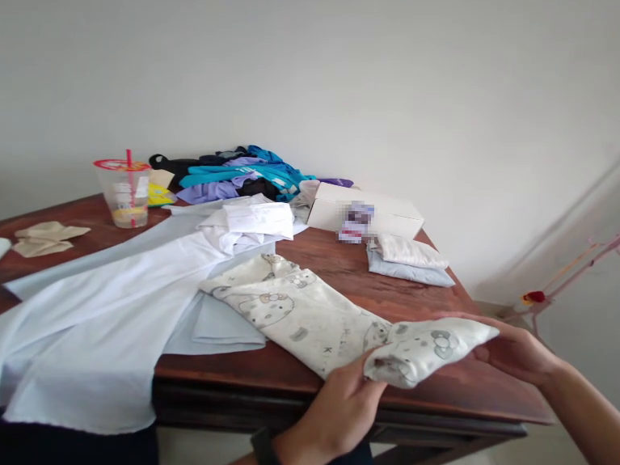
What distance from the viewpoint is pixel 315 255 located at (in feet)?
2.052

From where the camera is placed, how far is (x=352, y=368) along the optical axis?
30.0 centimetres

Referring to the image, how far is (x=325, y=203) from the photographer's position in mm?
704

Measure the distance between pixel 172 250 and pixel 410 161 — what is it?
101.7 centimetres

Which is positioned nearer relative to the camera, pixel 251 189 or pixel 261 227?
pixel 261 227

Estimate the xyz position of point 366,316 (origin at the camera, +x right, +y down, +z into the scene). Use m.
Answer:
(0.093, 0.182, 0.412)

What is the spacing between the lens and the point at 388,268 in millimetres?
581

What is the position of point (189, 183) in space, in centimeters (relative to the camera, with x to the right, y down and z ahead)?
(-35.6, -19.6, 79.6)

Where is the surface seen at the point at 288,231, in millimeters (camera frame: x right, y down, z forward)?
(-55, -6, 672)

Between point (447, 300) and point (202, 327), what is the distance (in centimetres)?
49.0

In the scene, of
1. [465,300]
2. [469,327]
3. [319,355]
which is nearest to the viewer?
[469,327]

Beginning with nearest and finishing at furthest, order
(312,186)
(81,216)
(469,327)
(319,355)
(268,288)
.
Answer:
(469,327)
(319,355)
(268,288)
(81,216)
(312,186)

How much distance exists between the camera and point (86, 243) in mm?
546

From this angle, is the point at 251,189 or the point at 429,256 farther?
the point at 251,189

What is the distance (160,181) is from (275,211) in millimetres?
344

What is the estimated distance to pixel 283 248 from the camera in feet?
2.079

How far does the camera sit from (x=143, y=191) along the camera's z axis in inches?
22.82

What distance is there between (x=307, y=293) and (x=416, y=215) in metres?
0.478

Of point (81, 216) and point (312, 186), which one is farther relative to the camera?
point (312, 186)

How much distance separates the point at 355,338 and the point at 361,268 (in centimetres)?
25.2

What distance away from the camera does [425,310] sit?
50.0cm

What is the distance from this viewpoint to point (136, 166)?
0.552 m

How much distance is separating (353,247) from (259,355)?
1.419ft
